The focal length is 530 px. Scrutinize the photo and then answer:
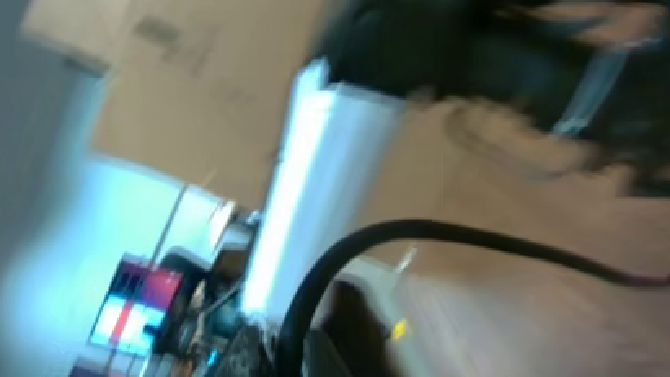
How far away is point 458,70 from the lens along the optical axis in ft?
0.999

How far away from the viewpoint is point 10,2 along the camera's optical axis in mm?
3532

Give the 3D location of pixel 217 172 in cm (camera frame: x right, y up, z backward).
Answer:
(-22.1, 3.1, -98.2)

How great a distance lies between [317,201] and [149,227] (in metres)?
3.881

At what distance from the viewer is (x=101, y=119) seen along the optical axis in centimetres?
93.8

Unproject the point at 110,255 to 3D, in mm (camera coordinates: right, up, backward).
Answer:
(-1726, -512, -3967)

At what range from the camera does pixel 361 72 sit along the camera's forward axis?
0.291 m

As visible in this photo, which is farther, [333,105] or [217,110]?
[217,110]

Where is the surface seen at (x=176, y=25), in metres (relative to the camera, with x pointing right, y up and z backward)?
(-0.283, 0.291, -0.913)

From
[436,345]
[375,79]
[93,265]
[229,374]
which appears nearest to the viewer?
[229,374]

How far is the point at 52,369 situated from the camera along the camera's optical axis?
4.121 m

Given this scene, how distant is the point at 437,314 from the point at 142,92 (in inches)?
25.81

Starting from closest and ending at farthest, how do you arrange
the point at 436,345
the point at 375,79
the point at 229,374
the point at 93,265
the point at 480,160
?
the point at 229,374 → the point at 375,79 → the point at 436,345 → the point at 480,160 → the point at 93,265

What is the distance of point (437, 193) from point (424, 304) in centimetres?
22.1

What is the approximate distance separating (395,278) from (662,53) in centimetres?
87.1

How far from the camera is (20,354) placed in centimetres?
410.1

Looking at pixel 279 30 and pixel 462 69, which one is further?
pixel 279 30

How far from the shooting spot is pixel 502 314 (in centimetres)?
79.6

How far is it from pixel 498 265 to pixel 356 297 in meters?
0.467

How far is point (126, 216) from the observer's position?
391.3 cm

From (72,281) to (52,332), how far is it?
46.1 centimetres

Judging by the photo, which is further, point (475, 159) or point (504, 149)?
point (475, 159)

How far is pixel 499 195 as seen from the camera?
90.6cm
